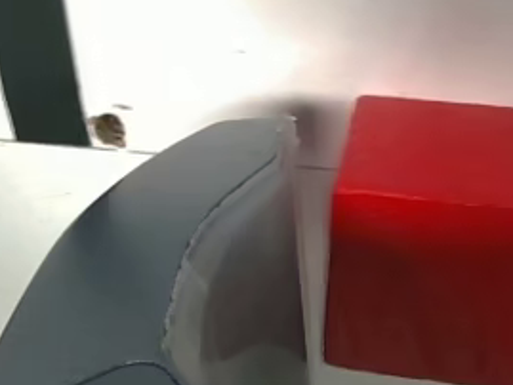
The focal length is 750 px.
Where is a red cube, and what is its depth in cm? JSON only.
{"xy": [451, 212], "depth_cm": 11.8}
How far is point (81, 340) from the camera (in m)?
0.083
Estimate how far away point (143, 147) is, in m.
0.172
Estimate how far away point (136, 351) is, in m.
0.080
